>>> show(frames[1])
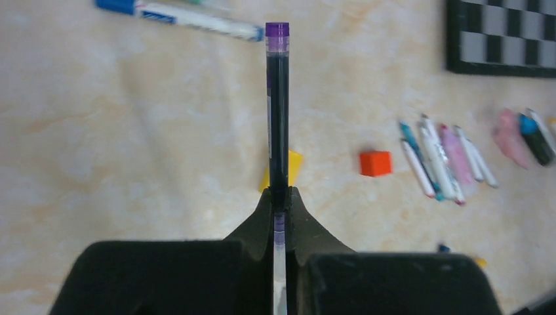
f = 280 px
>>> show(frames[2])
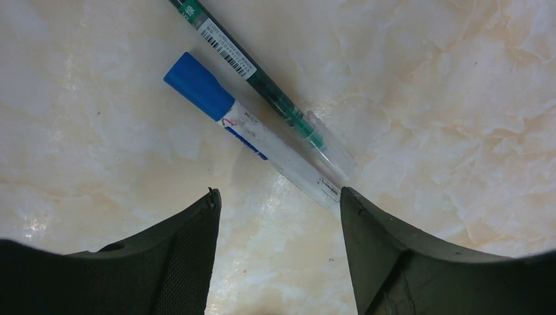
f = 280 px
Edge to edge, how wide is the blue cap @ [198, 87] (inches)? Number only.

0.6

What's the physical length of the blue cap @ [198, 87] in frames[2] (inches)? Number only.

1.2

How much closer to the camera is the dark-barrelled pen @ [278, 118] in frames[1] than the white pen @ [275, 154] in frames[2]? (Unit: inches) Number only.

1.1

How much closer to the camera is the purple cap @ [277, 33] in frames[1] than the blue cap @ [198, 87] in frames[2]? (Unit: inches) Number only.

1.0

